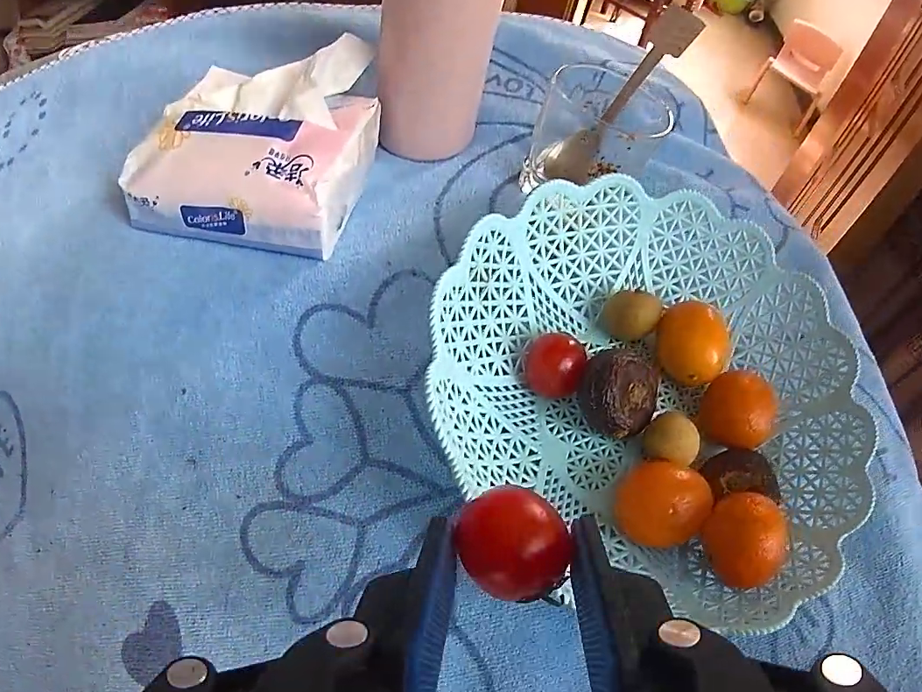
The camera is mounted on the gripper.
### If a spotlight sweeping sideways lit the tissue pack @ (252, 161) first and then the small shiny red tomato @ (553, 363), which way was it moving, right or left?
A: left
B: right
B

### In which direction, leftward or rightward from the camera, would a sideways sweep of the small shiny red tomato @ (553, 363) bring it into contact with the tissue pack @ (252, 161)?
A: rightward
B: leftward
B

